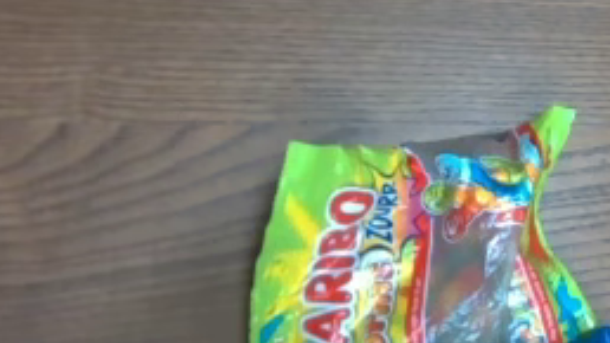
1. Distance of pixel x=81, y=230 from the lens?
16.4 inches
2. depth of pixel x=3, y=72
17.0 inches
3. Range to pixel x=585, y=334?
14.6 inches
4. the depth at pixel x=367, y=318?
14.9 inches
